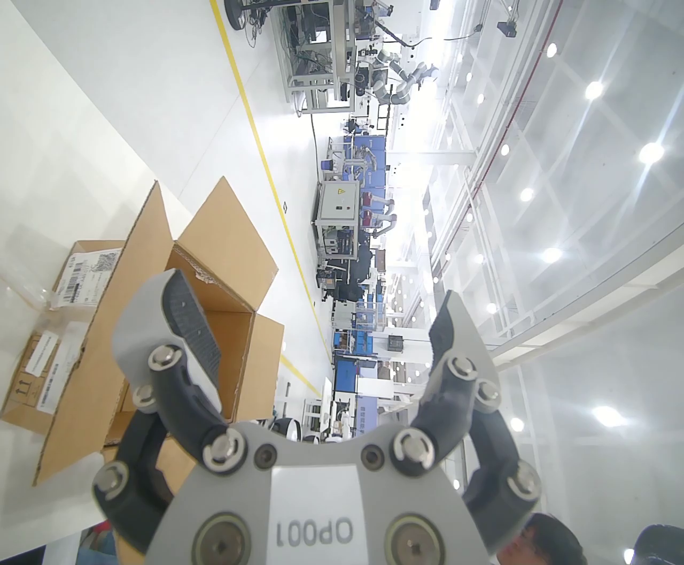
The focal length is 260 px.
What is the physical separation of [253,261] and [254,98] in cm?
236.1

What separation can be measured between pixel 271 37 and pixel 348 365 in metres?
6.67

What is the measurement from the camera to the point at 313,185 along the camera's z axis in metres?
4.64

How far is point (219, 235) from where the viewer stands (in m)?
0.40

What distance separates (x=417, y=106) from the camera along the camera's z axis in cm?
597.6

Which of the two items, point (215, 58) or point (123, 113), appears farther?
point (215, 58)

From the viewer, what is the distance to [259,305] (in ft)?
1.89

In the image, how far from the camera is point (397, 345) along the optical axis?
6.92 meters

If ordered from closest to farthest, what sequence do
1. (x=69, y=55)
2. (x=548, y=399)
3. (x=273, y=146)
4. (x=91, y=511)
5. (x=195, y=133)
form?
(x=91, y=511)
(x=69, y=55)
(x=195, y=133)
(x=273, y=146)
(x=548, y=399)

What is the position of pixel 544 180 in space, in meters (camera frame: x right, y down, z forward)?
(3.452, -1.538, 3.825)

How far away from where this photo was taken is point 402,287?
22.905ft

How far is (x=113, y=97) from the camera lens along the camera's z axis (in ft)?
3.15

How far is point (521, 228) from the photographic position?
14.538ft

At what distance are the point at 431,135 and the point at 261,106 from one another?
5744 millimetres

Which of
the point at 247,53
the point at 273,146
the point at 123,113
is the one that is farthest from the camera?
the point at 273,146

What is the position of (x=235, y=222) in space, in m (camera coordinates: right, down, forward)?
(-0.148, -0.092, 0.424)

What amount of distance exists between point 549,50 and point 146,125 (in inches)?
220.98

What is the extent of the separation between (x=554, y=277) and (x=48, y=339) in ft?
16.78

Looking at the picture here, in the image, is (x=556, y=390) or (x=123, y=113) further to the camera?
(x=556, y=390)

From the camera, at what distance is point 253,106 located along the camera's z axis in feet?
7.22

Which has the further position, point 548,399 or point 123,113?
point 548,399

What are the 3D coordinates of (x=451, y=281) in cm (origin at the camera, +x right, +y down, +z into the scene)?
(323.7, 7.1, 650.1)

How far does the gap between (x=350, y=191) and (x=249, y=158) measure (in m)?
3.23
